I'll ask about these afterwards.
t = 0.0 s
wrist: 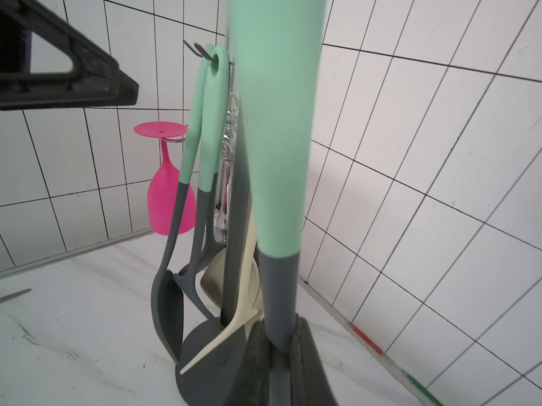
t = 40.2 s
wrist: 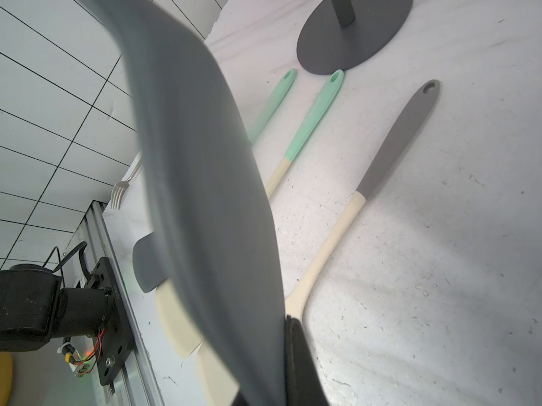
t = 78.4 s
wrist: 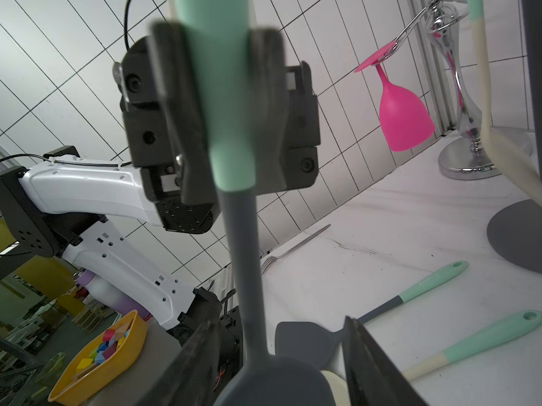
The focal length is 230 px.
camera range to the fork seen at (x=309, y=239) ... 24.3 in
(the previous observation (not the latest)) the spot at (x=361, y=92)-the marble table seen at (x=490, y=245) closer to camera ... The marble table seen at (x=490, y=245)
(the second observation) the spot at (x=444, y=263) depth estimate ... 6.1 in
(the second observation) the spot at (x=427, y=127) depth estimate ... 7.4 in
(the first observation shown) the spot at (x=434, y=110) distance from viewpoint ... 12.5 in
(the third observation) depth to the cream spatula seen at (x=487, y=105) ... 9.6 in
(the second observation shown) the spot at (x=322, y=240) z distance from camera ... 8.4 in
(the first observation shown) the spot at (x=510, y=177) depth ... 10.7 in
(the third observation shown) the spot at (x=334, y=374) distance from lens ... 12.7 in
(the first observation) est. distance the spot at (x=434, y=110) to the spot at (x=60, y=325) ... 26.0 in
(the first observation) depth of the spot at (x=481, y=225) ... 11.9 in
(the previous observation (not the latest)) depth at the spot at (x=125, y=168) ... 23.5 in
